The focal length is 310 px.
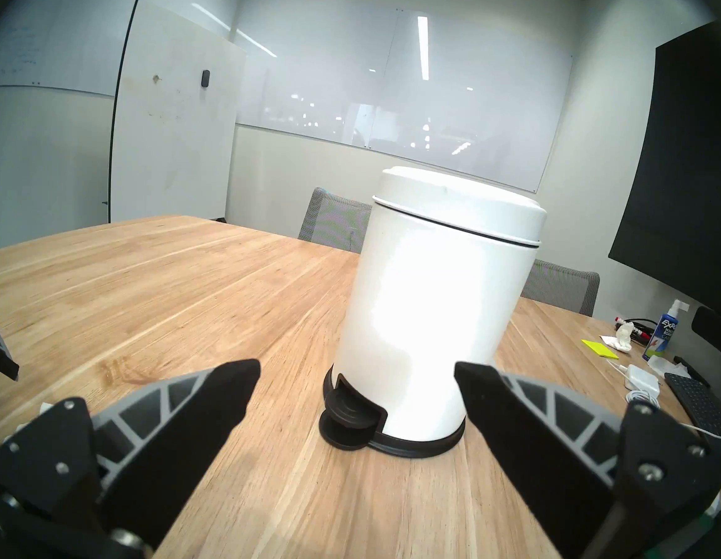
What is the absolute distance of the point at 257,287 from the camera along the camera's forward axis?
59.8cm

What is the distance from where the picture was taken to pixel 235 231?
95.7cm

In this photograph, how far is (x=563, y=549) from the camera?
5.0cm

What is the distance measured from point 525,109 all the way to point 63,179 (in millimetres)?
3368

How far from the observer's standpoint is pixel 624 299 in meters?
1.146

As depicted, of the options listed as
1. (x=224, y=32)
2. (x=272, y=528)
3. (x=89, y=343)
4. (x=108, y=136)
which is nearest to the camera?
(x=272, y=528)

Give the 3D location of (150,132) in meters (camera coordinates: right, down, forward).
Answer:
(-1.390, -0.978, 1.795)

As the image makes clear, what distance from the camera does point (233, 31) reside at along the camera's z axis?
253.5 centimetres

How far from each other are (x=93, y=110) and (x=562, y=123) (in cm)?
336.6

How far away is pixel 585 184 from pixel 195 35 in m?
2.748

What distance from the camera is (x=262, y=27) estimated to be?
2478 mm

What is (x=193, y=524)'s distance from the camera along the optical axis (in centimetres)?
18.6

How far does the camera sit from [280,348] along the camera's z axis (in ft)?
1.392

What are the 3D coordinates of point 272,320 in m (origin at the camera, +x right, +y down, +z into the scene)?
(-0.146, 0.067, 0.495)

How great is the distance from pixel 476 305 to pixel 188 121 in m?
2.608

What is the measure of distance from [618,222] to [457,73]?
1780 mm

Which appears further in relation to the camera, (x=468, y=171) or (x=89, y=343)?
(x=468, y=171)

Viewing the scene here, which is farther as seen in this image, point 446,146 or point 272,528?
point 446,146

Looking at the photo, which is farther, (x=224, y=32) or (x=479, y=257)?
(x=224, y=32)

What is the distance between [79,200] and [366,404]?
2.438 m

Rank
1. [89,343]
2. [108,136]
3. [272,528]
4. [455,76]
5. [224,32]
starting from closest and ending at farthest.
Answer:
[272,528], [89,343], [108,136], [455,76], [224,32]

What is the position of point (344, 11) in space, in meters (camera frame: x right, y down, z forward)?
(-0.136, -2.328, 2.319)

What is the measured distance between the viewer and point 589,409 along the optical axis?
2.52 inches
